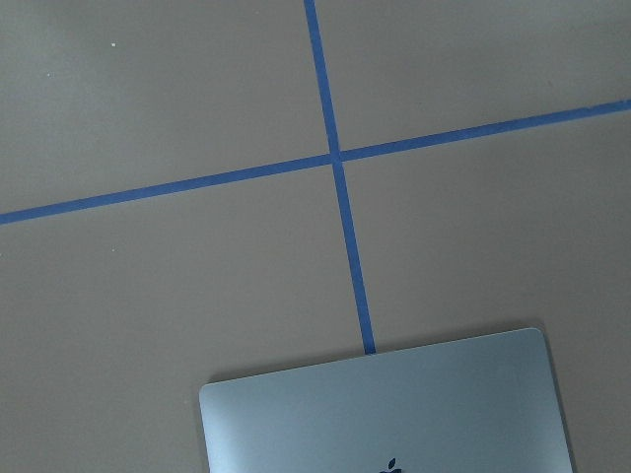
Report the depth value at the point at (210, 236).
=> 426 mm.
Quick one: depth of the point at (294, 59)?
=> 433 mm.
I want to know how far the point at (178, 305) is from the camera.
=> 422 mm.
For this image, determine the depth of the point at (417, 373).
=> 398 mm.
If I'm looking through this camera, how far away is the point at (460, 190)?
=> 416 mm.
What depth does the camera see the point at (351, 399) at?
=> 400 mm.
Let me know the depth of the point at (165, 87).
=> 438 mm.
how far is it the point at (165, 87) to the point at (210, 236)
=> 151 mm.
